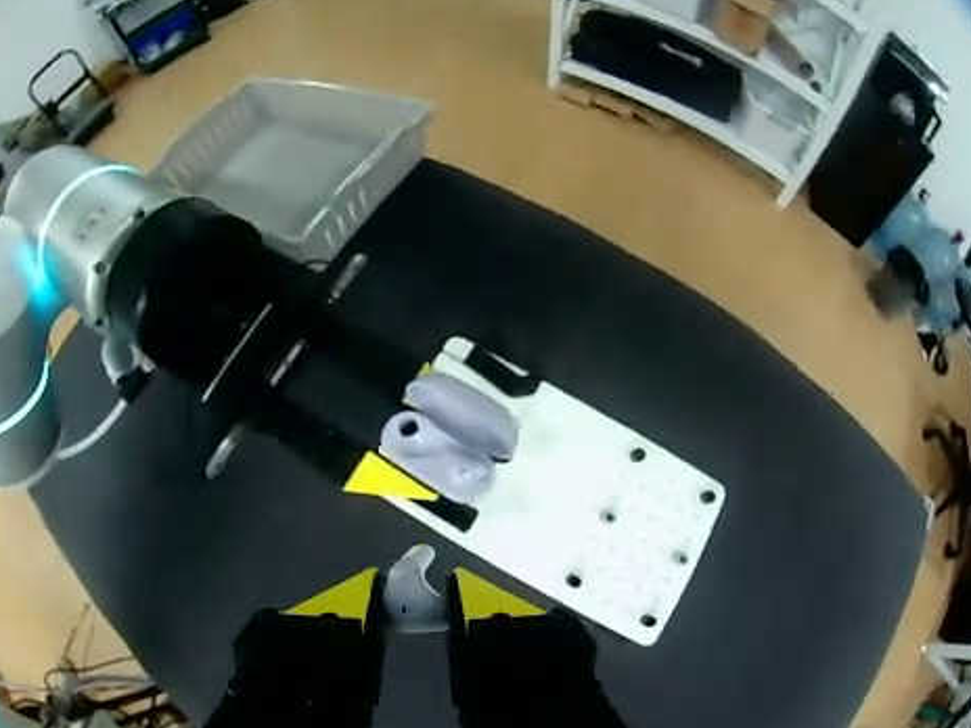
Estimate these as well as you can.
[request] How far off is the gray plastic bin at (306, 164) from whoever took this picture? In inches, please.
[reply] 20.2
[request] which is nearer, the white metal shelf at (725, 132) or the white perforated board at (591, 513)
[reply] white perforated board
